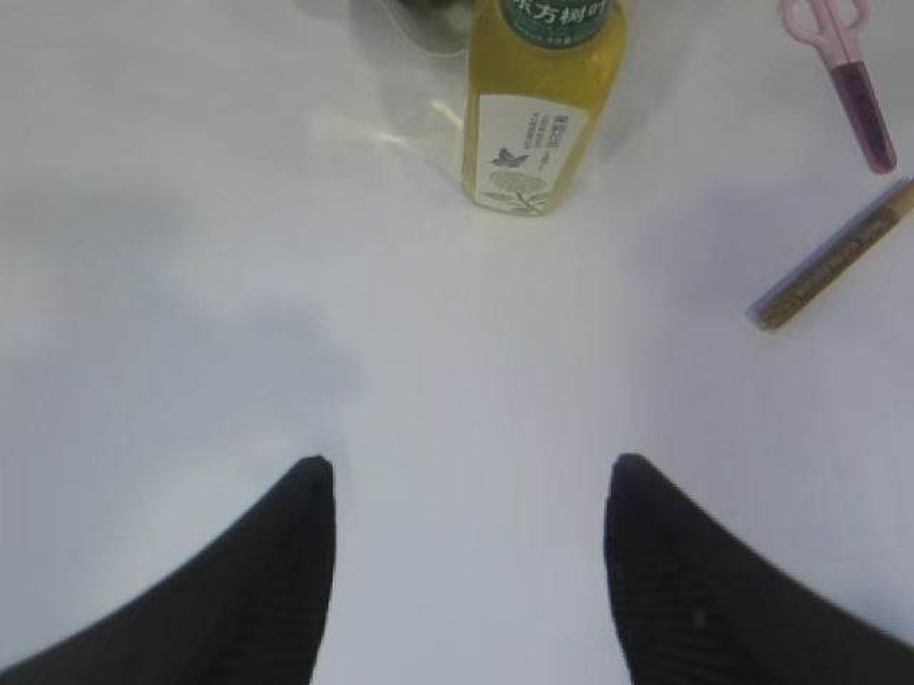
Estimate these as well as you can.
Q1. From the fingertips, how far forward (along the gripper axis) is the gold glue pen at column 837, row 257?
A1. 26.5 cm

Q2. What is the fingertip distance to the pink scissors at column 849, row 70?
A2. 40.1 cm

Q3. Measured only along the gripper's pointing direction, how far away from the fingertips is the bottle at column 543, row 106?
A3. 17.8 cm

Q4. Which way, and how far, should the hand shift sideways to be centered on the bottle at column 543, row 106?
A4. right 2.9 cm

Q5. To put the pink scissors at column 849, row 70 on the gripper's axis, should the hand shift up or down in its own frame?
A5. up

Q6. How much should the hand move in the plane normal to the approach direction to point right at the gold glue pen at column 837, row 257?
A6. right 19.9 cm, down 3.1 cm

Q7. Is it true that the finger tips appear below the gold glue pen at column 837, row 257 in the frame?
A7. yes

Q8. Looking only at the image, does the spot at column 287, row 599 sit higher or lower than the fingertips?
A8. lower

